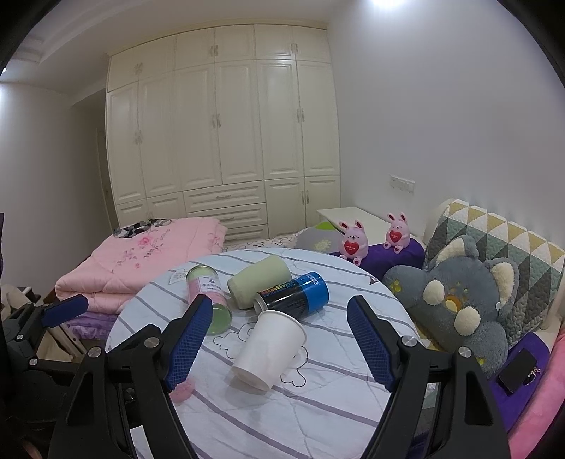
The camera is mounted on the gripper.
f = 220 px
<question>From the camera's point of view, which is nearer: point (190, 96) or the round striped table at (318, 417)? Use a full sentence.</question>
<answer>Comparing point (190, 96) and the round striped table at (318, 417), the smaller distance from the camera belongs to the round striped table at (318, 417).</answer>
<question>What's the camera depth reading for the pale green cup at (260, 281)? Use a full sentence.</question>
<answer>From the look of it, the pale green cup at (260, 281) is 36.4 cm from the camera.</answer>
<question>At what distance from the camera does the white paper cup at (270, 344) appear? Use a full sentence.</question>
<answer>The white paper cup at (270, 344) has a depth from the camera of 22.8 cm.</answer>
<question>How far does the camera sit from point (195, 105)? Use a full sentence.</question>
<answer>From the viewpoint of this photo, point (195, 105) is 160.4 cm away.</answer>
